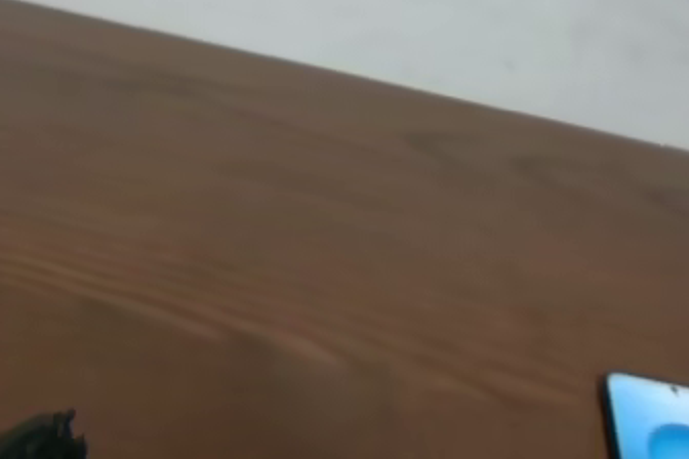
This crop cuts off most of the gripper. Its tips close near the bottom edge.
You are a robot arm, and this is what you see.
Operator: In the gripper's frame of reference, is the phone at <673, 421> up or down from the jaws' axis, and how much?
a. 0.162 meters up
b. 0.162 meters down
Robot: b
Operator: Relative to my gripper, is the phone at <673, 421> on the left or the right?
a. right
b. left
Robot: a
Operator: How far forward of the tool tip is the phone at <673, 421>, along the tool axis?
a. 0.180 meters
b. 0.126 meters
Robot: a
